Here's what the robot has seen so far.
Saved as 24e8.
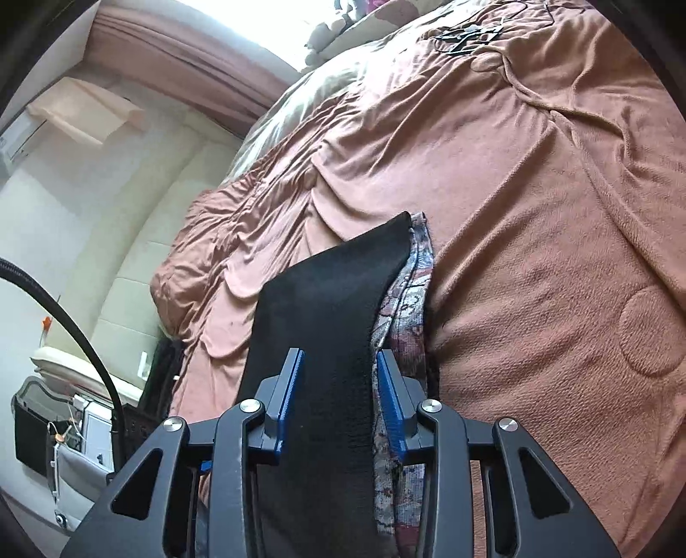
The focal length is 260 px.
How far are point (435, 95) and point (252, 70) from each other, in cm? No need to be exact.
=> 127 cm
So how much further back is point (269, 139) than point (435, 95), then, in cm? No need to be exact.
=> 55 cm
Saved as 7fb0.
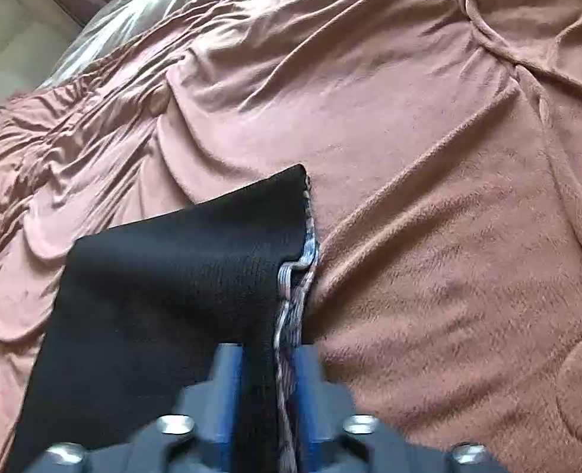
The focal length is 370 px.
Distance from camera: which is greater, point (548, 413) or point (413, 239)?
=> point (413, 239)
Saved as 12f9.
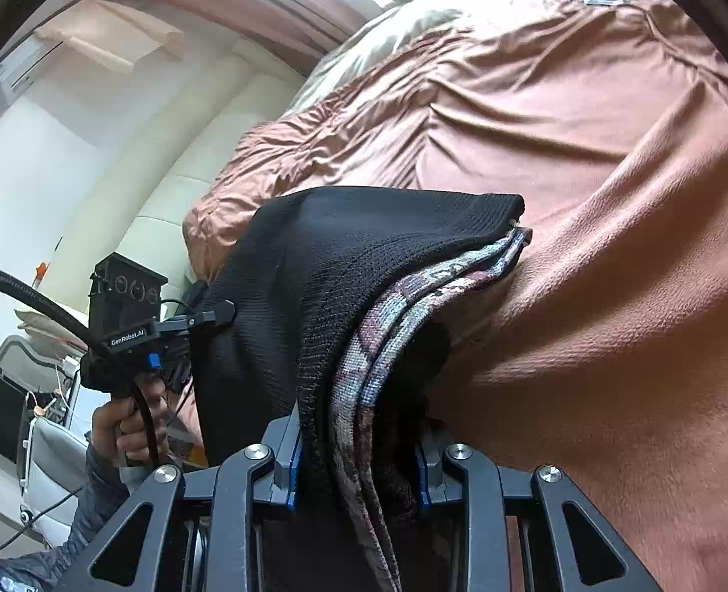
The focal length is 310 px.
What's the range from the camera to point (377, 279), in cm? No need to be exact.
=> 8 cm
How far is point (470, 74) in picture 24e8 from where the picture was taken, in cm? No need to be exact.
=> 28 cm
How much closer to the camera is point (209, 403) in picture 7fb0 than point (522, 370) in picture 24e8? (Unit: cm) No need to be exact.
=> 4 cm
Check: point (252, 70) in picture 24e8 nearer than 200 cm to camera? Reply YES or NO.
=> YES
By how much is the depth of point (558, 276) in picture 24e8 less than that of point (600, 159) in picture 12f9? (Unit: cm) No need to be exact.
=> 4 cm
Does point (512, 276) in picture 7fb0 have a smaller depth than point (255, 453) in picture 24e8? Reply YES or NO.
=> NO
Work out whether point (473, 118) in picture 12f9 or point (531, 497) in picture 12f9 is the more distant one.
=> point (473, 118) in picture 12f9
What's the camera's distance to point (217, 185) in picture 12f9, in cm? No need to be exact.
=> 88 cm
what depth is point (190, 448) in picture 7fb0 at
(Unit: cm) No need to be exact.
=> 7 cm
